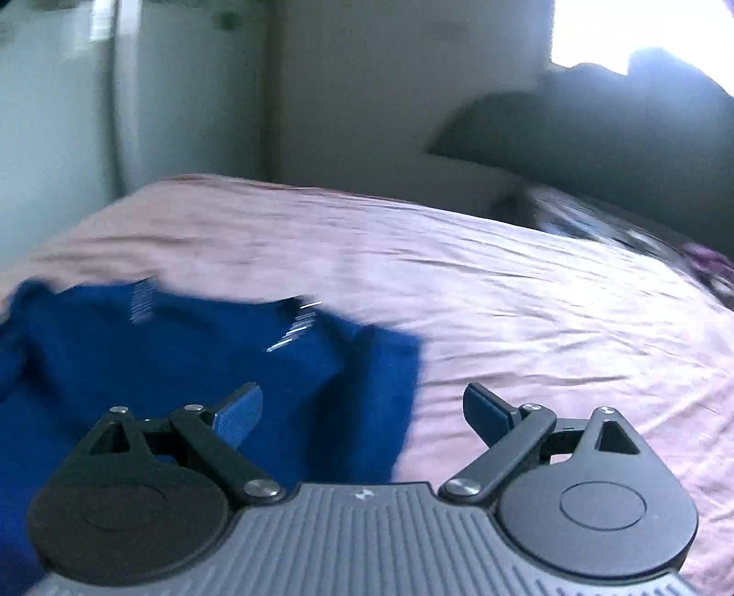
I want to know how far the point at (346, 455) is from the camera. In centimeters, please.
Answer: 19.3 centimeters
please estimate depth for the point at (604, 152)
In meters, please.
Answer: 1.048 meters
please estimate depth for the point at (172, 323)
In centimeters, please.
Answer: 28.2 centimeters
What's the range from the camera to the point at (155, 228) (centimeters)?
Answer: 47.0 centimeters
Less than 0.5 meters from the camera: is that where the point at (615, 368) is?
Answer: yes
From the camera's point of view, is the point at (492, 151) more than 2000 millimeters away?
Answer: no
